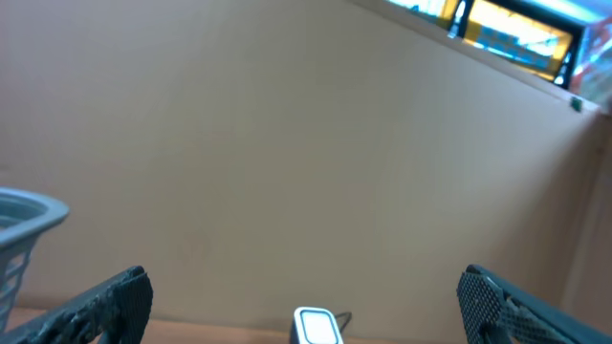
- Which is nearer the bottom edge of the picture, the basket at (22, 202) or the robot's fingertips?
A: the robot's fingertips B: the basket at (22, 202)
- A
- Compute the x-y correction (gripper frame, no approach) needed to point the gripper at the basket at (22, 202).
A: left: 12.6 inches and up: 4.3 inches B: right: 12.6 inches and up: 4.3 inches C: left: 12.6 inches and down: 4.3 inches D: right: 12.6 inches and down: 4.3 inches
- C
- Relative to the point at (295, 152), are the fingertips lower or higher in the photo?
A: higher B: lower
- B
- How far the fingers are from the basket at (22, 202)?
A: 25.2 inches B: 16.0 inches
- B
